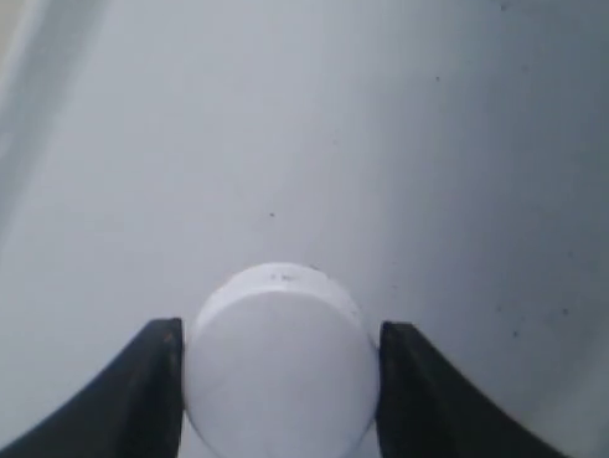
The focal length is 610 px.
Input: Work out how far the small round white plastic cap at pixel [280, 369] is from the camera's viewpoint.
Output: ~10.2 cm.
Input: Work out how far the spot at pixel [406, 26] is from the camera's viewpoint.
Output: ~14.9 cm.
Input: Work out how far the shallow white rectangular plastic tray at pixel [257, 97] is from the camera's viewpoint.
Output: ~16.0 cm.
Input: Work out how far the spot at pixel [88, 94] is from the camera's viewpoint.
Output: ~17.1 cm.
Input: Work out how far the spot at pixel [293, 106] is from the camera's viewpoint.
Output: ~15.8 cm.
